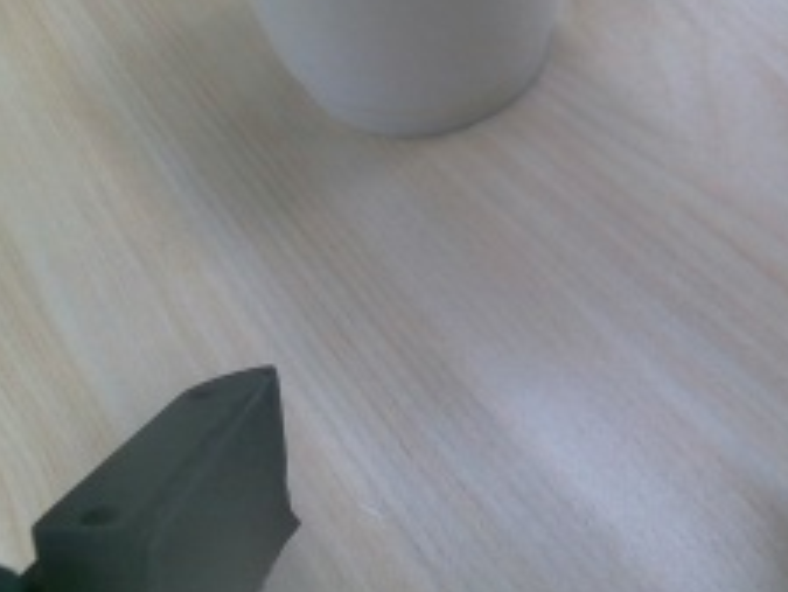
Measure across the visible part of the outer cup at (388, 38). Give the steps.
Actual size ≈ 5.7 cm
Endpoints: (271, 38), (548, 38)
Apparent size = 548 - 271 = 277 px
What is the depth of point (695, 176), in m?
0.156
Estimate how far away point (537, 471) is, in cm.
12.8
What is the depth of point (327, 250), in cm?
15.2
